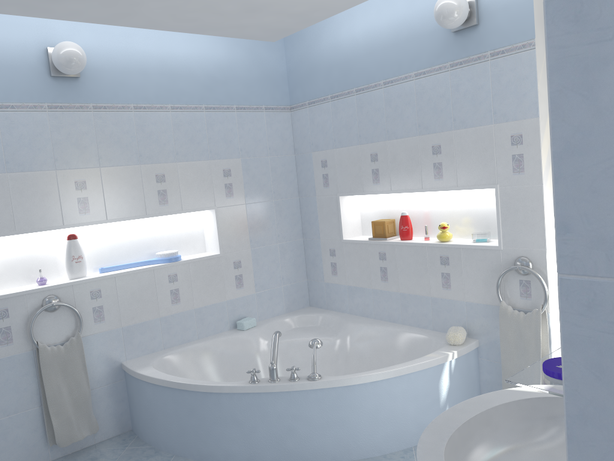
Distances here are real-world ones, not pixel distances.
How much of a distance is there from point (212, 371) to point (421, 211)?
1.76 metres

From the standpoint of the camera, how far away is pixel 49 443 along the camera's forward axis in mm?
3039

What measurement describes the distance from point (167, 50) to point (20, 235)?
1.48 m

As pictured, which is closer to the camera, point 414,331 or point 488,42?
point 488,42

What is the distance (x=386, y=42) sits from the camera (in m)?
3.33

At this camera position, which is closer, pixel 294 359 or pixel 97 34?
pixel 97 34

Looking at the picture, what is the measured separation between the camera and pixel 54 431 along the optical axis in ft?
9.86

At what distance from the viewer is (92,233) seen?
11.1 ft

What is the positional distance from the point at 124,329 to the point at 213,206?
3.32 feet

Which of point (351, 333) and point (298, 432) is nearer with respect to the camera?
point (298, 432)

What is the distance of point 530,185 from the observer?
2736 millimetres

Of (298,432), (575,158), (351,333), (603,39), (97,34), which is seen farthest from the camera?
(351,333)

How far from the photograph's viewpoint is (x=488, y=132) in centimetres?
287

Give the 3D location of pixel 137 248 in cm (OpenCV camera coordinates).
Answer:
(-114, 12, 359)

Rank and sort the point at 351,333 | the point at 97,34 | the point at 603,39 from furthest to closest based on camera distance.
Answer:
the point at 351,333, the point at 97,34, the point at 603,39

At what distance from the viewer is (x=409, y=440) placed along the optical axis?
284 centimetres

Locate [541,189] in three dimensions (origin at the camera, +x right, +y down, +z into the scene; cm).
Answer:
(119, -21, 269)

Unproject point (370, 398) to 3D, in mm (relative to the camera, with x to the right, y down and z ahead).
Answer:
(328, 869, 2758)

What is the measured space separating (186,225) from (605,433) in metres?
3.41

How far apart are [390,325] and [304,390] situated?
1020 millimetres

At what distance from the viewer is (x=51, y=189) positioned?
10.1 ft

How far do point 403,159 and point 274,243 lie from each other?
1245 millimetres

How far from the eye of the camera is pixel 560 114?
0.63 meters
